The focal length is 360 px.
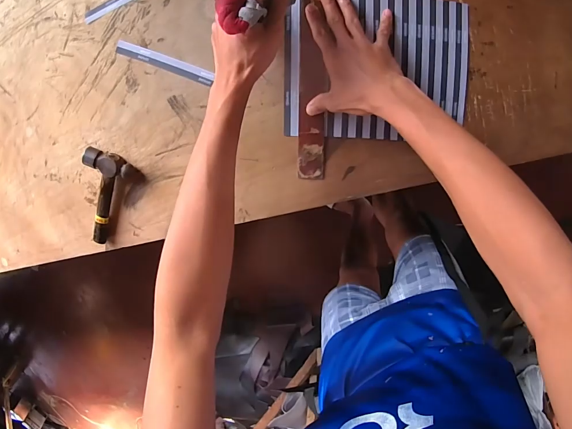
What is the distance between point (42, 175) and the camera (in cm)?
52.8

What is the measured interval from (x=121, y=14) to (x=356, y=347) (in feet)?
2.028

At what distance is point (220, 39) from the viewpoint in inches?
13.05

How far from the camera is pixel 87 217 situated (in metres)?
0.550

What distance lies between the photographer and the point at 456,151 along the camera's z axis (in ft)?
0.871

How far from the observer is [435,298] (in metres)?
0.538

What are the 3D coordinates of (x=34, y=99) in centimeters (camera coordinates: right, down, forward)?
(-42.9, -19.2, 47.2)

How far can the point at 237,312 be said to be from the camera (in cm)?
148.4

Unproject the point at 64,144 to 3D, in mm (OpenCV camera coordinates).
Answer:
(-370, -114, 504)

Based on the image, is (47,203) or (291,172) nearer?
(291,172)

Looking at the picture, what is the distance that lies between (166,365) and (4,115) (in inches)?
21.79

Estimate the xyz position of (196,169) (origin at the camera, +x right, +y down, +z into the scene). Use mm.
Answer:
(-85, -43, 331)

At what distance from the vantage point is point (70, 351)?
1.826 m

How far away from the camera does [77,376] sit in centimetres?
191.6

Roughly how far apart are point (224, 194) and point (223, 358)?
4.487ft

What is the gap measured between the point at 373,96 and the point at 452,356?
1.029 feet

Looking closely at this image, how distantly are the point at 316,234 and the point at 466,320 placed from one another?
872mm

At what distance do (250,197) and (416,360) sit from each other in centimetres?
31.7

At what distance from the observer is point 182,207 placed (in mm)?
325
